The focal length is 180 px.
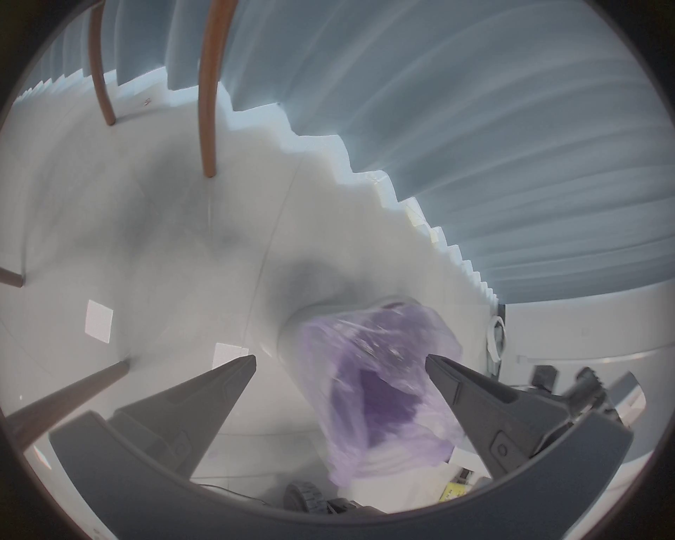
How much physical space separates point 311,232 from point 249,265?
0.551ft

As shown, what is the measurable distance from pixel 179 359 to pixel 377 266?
0.549 metres

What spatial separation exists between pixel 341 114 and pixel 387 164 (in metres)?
0.226

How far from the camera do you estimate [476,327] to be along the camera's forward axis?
40.93 inches

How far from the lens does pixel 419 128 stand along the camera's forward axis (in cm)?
35.9

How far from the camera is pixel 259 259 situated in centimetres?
37.0

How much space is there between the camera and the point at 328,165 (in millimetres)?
500

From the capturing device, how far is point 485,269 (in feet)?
3.274

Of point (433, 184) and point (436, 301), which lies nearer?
point (433, 184)

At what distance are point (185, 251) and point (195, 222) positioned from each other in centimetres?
6.3

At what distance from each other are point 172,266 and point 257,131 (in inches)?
15.39

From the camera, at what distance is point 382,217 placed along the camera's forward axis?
1.959ft

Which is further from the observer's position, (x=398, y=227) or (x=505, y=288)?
(x=505, y=288)

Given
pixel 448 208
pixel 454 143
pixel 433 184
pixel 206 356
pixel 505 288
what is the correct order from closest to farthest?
pixel 206 356, pixel 454 143, pixel 433 184, pixel 448 208, pixel 505 288

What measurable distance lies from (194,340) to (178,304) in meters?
0.076

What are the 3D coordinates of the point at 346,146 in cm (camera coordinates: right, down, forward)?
(2.5, -37.9, 48.9)

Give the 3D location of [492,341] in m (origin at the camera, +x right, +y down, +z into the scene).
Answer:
(1.316, 0.600, 1.202)

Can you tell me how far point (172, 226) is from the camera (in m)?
0.274

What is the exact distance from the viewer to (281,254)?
0.398 m

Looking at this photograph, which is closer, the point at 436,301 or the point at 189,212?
the point at 189,212

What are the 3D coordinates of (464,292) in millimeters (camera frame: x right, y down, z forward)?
(743, 126, 936)

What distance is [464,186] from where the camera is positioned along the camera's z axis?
0.517 m

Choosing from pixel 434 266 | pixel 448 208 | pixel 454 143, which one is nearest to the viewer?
pixel 454 143
